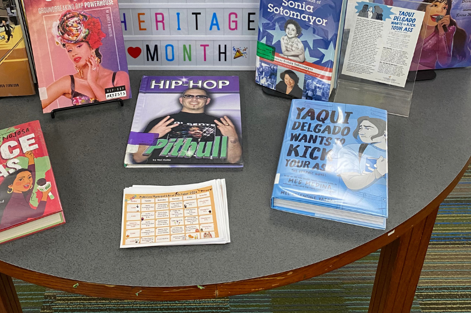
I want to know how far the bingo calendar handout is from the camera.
approximately 1.27 meters
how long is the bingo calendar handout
approximately 0.17 meters
